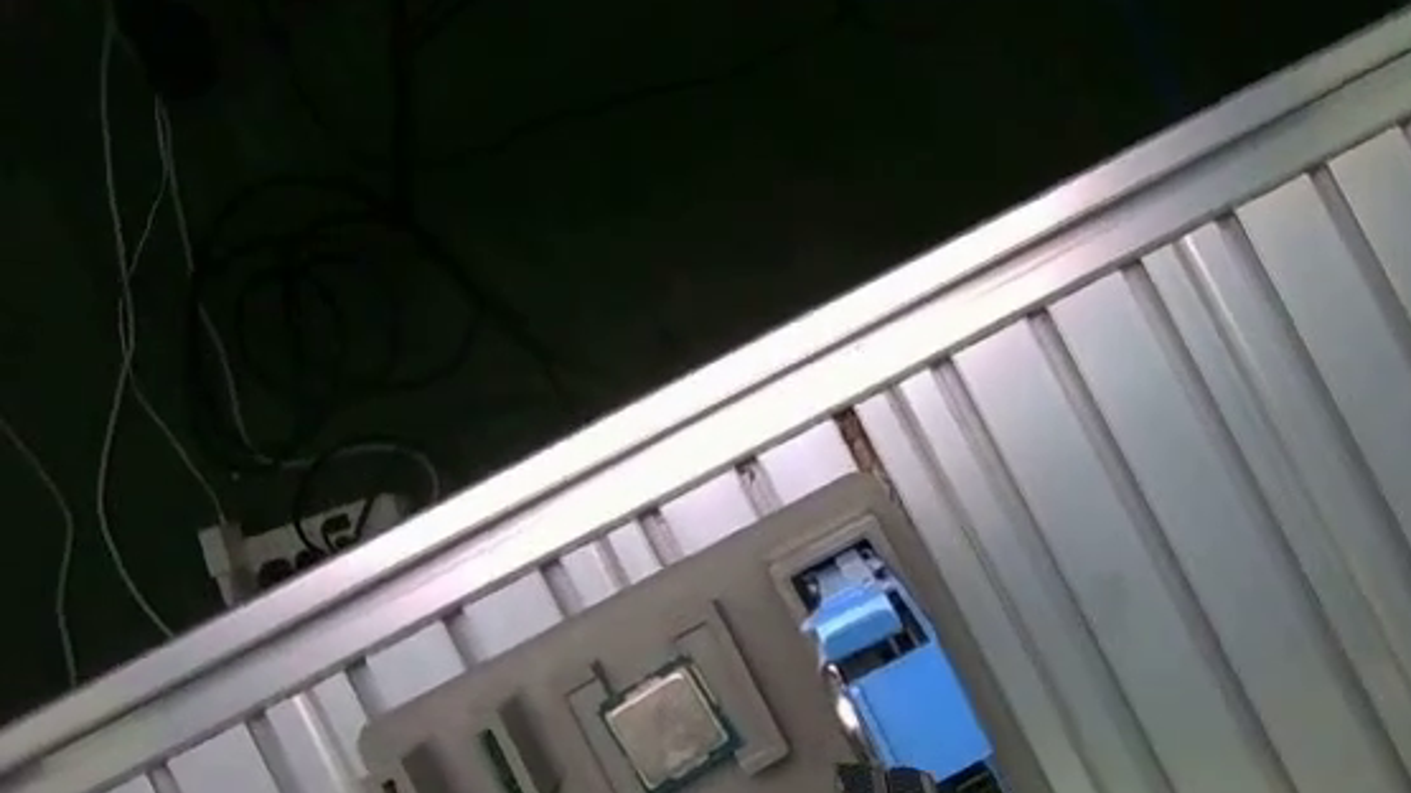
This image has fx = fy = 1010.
1. Is the breadth of the square silver processor chip smaller than 0.02 m?
no
2. Estimate how far from the lens the square silver processor chip is. Answer in a sentence.
That's 0.34 m.
